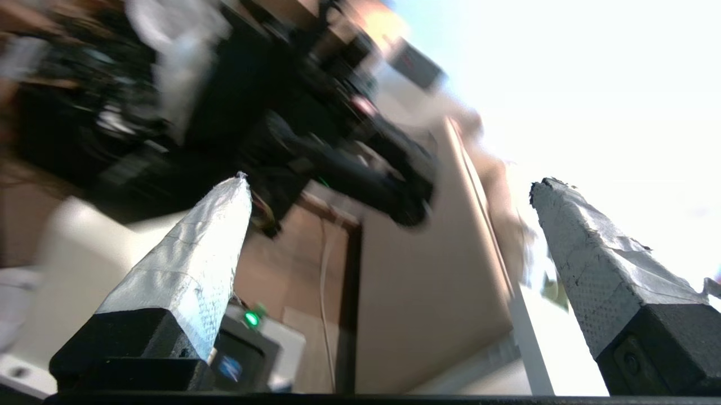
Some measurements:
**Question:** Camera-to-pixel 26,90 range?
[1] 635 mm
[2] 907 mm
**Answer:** 2

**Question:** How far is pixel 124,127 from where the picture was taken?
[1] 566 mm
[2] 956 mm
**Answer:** 2

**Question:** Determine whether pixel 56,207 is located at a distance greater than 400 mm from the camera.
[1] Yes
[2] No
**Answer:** 1

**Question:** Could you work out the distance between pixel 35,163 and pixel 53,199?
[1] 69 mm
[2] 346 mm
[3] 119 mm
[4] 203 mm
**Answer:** 3

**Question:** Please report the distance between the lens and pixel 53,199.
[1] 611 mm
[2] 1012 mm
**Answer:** 2

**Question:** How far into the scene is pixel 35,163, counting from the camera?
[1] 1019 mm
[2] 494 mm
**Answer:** 1

